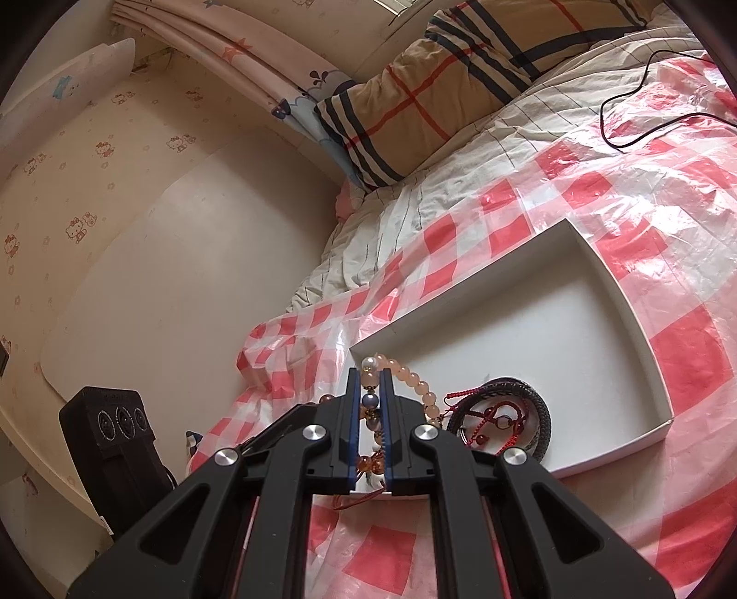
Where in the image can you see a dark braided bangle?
(542, 413)

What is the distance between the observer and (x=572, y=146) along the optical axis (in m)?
0.27

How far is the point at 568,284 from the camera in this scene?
0.19m

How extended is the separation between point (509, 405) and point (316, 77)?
1114 millimetres

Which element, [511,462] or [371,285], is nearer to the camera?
[511,462]

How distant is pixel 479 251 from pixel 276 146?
114.0 centimetres

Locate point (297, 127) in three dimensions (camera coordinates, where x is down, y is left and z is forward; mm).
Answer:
(-635, 253, 821)

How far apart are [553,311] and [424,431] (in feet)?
0.57

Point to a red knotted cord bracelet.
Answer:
(502, 415)

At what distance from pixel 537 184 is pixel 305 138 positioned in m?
1.09

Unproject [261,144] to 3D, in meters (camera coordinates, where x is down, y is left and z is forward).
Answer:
(-0.720, 0.477, 1.027)

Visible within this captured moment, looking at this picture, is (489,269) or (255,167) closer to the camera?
(489,269)

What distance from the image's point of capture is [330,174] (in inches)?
46.73

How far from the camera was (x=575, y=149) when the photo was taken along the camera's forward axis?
26.7 cm

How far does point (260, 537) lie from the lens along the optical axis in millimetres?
40

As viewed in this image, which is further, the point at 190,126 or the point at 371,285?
the point at 190,126

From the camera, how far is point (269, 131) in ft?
3.50

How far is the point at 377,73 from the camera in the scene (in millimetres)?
734

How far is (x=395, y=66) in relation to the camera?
62.2 cm
